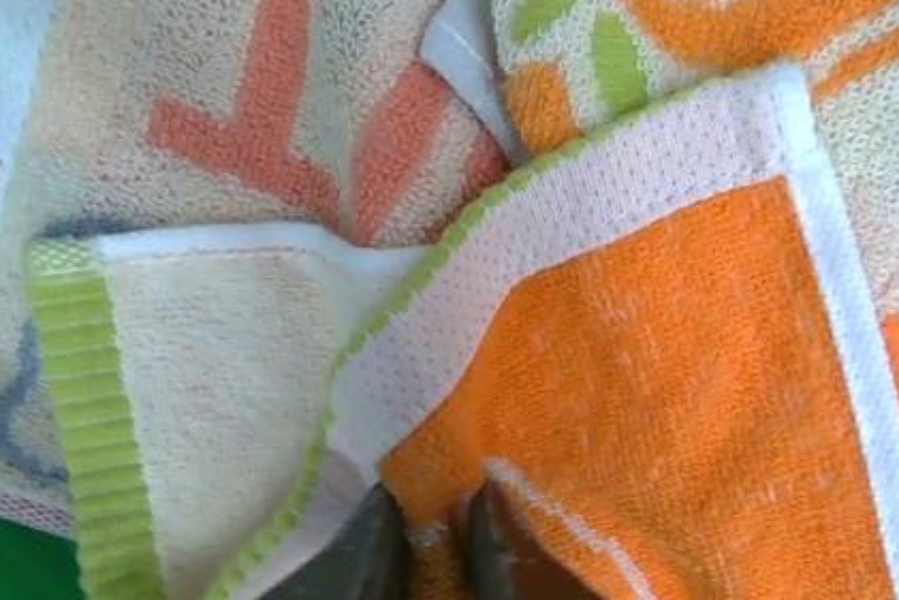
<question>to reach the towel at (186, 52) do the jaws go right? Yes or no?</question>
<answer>no</answer>
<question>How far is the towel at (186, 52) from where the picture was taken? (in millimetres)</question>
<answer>~132 mm</answer>
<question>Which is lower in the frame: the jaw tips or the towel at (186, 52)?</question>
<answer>the jaw tips</answer>
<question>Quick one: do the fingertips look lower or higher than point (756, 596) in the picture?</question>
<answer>higher</answer>
